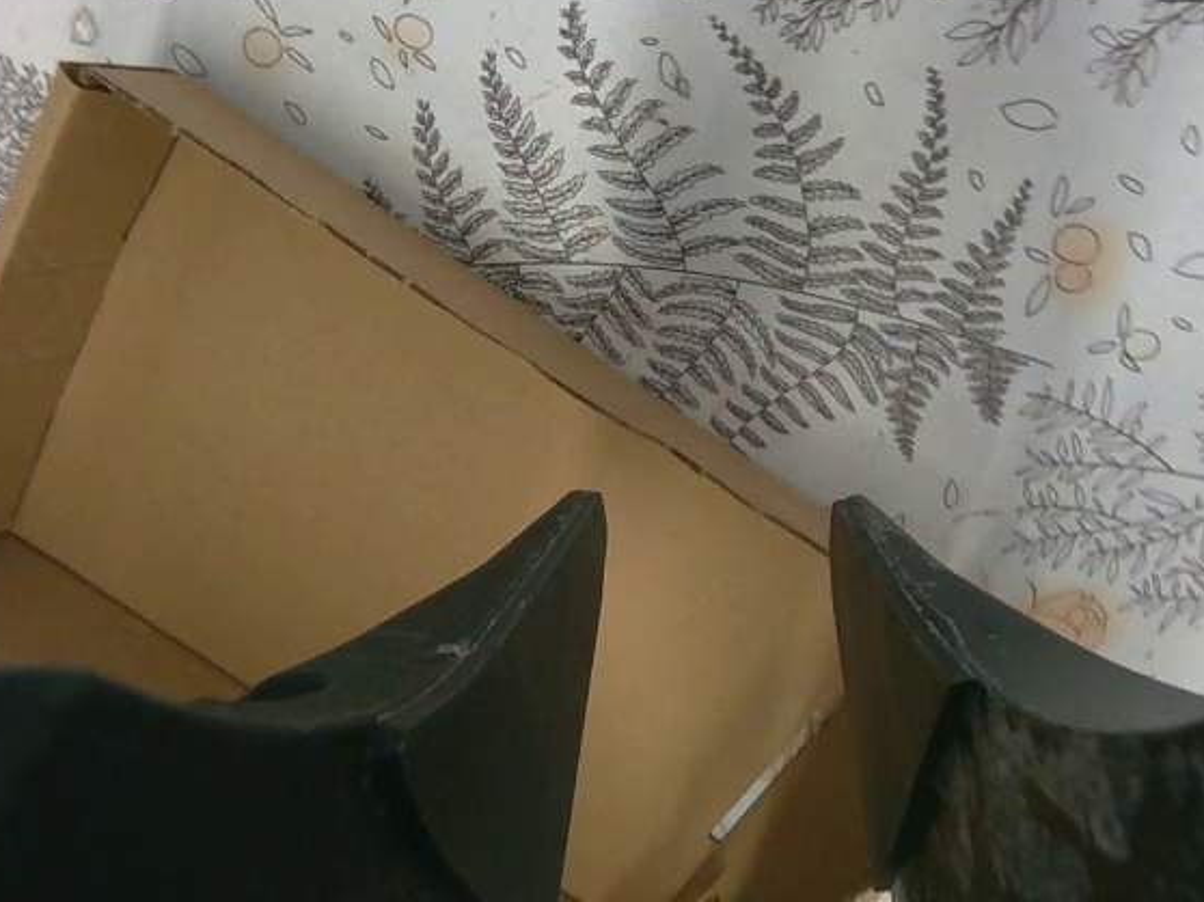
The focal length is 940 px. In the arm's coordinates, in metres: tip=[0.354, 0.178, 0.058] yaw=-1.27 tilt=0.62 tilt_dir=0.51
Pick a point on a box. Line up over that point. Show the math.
Box: at (257, 426)
Where the gripper would land: (756, 412)
Error right in the picture ≈ -0.118 m
Error up in the picture ≈ -0.008 m
Picture right, in the arm's axes = (cos(yaw), sin(yaw)) = (cos(-1.27), sin(-1.27)) = (0.296, -0.955)
Picture up, in the arm's axes = (-sin(yaw), cos(yaw)) = (0.955, 0.296)
Move = error right × picture right + error up × picture up = -0.118 × (0.296, -0.955) + (-0.008) × (0.955, 0.296) = (-0.043, 0.110) m
Target = tip + move = (0.354, 0.178) + (-0.043, 0.110) = (0.311, 0.288) m
Distance to move = √((-0.043)² + 0.110²) = 0.118 m
Lined up before moving (within 0.02 m)? 0.118 ≥ 0.02, so no
